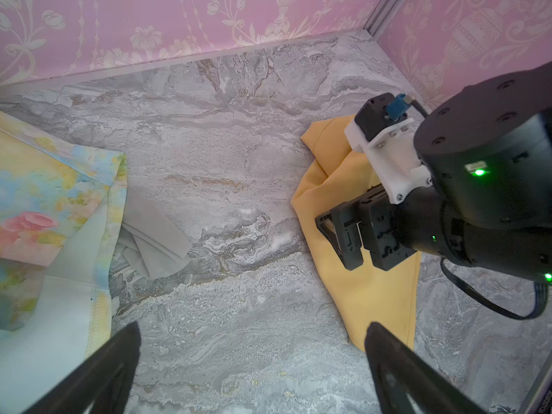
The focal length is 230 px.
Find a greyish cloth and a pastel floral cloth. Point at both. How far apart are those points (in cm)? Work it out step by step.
Greyish cloth: at (157, 245), depth ≈ 27.7 cm
Pastel floral cloth: at (15, 187), depth ≈ 21.0 cm
Difference across the image ≈ 11.8 cm
Depth difference = 27.7 - 21.0 = 6.7 cm
Straight-line distance = √(difference across the image² + depth difference²) = √(11.8² + 6.7²) = 13.6 cm
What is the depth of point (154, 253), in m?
0.28
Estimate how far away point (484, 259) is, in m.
0.16
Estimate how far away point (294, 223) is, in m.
0.36
